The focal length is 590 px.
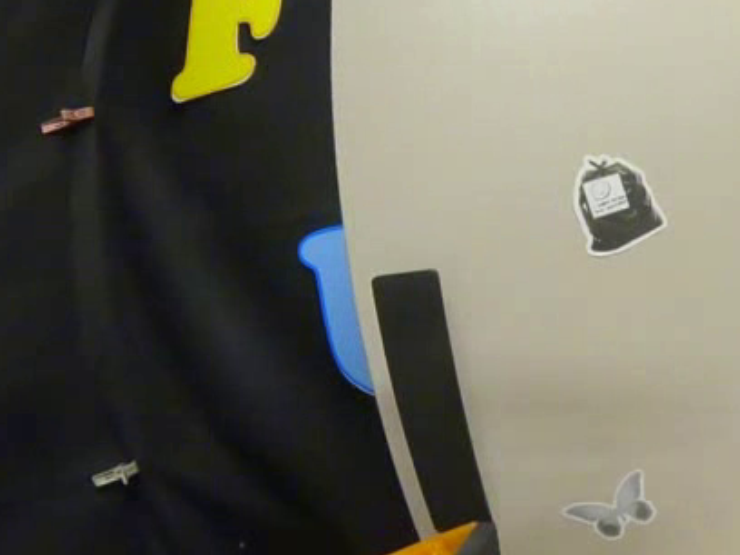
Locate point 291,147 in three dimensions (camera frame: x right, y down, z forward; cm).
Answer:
(-13.3, -22.1, 90.5)

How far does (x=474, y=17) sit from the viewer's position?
0.26m

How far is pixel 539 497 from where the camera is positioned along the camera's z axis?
28.1 cm

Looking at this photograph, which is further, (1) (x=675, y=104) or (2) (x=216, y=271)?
(2) (x=216, y=271)

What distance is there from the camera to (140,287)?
3.201ft

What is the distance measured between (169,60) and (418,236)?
0.92 metres

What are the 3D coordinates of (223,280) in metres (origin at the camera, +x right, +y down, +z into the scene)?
(-0.237, 0.005, 0.931)

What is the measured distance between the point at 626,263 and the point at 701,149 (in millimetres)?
74

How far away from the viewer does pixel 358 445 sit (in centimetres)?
86.3

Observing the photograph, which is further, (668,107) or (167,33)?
(167,33)

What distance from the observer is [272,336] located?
905mm

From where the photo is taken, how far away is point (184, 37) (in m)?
0.98

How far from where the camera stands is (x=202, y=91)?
971 mm

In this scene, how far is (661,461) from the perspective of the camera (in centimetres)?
26.3

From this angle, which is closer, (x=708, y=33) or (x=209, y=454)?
(x=708, y=33)

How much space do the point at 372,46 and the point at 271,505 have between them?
0.86 m

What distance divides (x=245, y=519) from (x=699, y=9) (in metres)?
1.01

